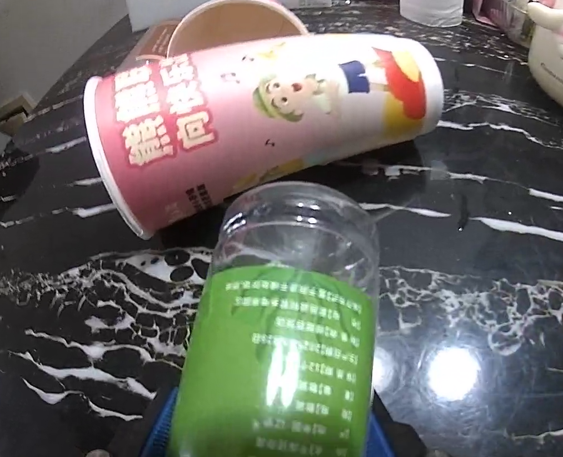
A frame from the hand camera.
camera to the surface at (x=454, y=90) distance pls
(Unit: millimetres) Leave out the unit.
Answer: 226
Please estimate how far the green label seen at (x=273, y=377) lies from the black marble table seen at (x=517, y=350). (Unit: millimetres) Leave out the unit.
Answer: 117
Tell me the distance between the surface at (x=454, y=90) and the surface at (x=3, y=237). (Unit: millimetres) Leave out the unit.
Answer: 382
